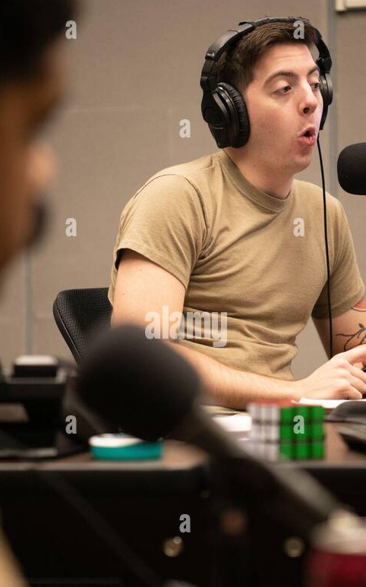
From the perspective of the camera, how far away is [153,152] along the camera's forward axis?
13.0ft

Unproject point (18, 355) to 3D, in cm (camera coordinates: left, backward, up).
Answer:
(62, -393, -23)

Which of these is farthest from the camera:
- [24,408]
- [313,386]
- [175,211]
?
[175,211]

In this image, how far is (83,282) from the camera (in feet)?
13.0

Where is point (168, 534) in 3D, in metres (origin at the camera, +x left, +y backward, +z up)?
(0.01, -1.01, -0.24)

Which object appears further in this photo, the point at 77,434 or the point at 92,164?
the point at 92,164

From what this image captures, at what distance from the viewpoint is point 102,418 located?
0.78 metres

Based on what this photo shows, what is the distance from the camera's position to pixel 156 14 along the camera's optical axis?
156 inches

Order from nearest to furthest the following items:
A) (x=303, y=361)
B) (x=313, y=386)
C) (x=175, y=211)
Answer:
(x=313, y=386) → (x=175, y=211) → (x=303, y=361)

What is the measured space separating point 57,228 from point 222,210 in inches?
73.3

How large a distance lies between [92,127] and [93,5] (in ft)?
1.45

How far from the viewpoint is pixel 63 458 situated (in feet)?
3.43

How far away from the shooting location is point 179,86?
12.9 ft

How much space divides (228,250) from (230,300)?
0.10 metres

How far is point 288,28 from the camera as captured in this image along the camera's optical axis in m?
2.15

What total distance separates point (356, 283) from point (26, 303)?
6.32ft

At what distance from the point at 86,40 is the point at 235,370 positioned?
92.5 inches

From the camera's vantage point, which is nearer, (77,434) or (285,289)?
(77,434)

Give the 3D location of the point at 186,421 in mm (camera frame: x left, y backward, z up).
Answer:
(-2, -609, -75)

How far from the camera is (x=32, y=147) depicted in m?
0.51

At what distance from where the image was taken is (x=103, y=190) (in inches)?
156

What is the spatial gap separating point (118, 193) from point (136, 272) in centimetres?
201
